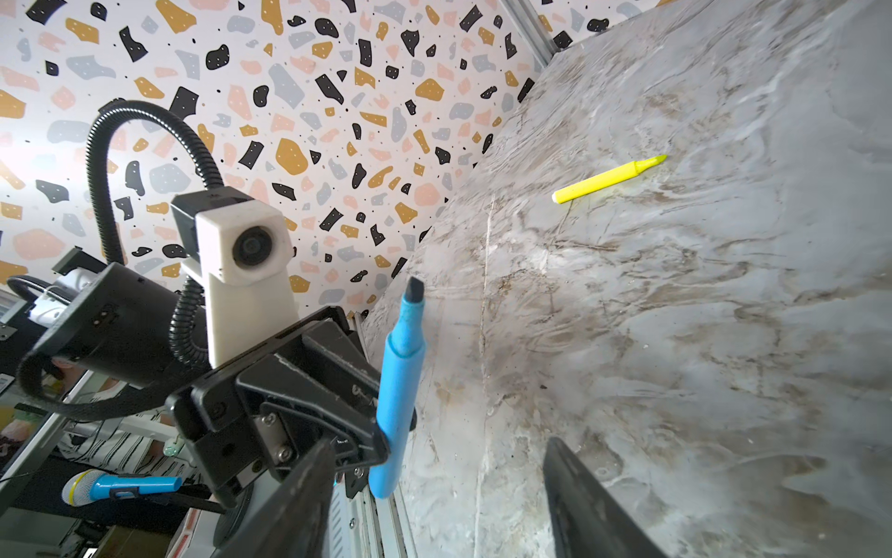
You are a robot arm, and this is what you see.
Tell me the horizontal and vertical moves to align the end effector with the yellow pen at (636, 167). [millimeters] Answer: right 211 mm, up 35 mm
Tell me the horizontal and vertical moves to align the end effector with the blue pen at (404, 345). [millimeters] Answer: left 11 mm, up 19 mm
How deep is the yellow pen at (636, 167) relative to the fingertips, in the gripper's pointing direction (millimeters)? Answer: 276 mm
